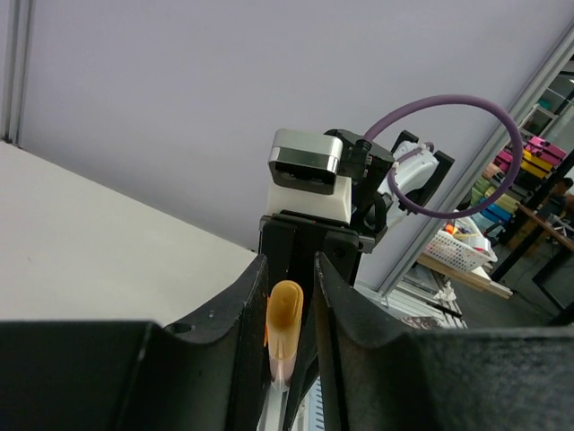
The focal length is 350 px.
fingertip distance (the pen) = 0.7 inches
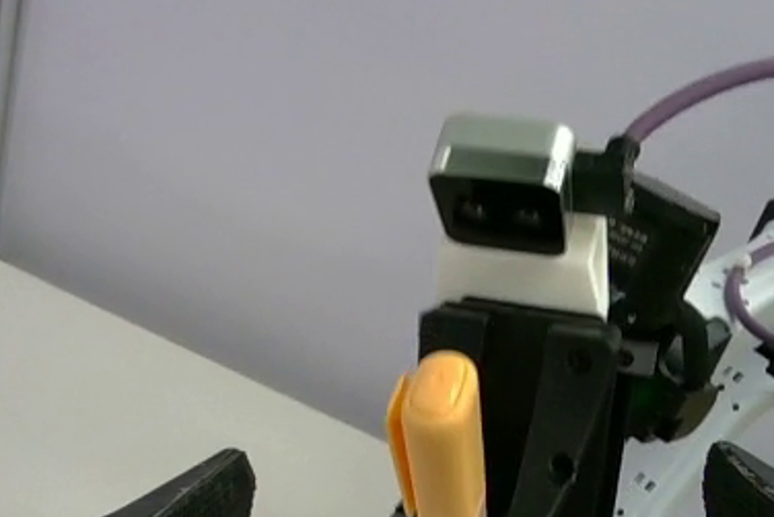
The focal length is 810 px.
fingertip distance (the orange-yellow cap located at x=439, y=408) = 1.0 inches
